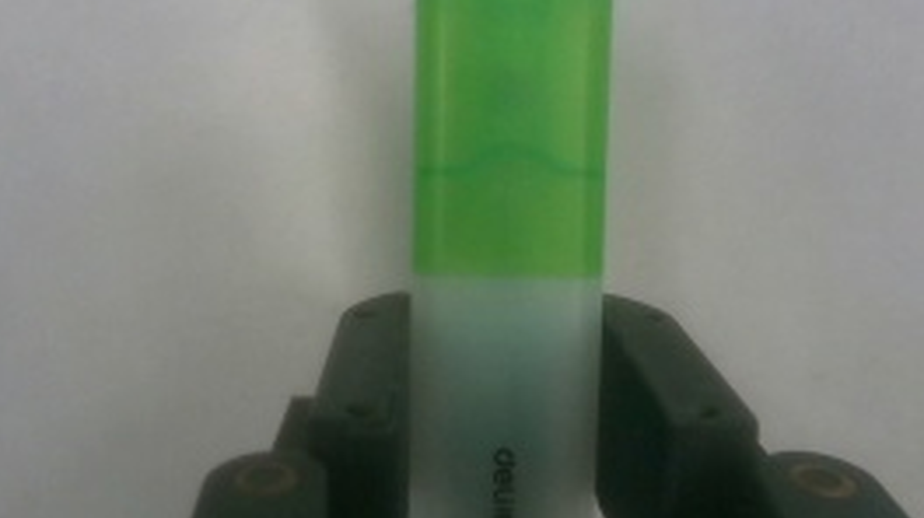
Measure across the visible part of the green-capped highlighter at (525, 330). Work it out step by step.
True size ≈ 1.9 cm
Edges: (415, 329), (600, 332)
Size in pixels = √((600 - 415)² + (332 - 329)²) = 185 px
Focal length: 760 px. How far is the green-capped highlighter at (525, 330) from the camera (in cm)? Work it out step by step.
Distance = focal length × true size / size in pixels = 760 × 1.9 / 185 = 7.8 cm
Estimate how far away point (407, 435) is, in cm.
7.6
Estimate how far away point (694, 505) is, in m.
0.070
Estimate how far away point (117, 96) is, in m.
0.123
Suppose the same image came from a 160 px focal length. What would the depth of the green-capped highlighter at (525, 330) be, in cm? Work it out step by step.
Distance = focal length × true size / size in pixels = 160 × 1.9 / 185 = 1.6 cm
